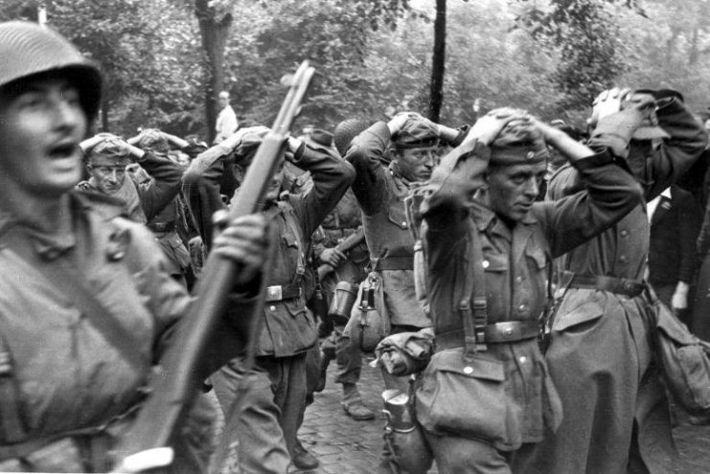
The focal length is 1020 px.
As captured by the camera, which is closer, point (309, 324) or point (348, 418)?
point (309, 324)

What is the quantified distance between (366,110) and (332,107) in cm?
89

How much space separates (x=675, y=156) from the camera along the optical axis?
6.21 m

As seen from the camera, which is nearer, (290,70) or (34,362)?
(34,362)

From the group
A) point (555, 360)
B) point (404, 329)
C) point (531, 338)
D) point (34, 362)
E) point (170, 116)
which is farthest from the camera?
point (170, 116)

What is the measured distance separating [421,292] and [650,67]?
13470 mm

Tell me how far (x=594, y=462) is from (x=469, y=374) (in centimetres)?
159

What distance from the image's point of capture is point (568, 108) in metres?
12.8

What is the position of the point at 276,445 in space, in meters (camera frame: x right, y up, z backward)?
(-0.41, -1.09, -5.32)

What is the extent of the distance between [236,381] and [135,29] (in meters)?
14.8

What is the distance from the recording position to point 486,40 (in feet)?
64.2

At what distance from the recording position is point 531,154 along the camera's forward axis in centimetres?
462

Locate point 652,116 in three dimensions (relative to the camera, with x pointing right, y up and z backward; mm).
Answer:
(1749, 711, -6020)

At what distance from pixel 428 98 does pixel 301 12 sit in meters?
6.39

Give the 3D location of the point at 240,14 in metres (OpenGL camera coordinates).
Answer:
(-2.49, 4.85, -22.30)

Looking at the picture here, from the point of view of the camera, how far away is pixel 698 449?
7.35 m

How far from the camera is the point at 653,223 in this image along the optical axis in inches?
347

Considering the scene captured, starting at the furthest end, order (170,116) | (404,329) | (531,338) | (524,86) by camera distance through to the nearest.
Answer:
(170,116)
(524,86)
(404,329)
(531,338)

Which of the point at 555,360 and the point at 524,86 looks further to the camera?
the point at 524,86

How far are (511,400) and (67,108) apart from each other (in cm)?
247

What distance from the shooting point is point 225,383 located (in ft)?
18.4

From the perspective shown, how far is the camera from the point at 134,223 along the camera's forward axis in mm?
2996

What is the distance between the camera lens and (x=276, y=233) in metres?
5.82
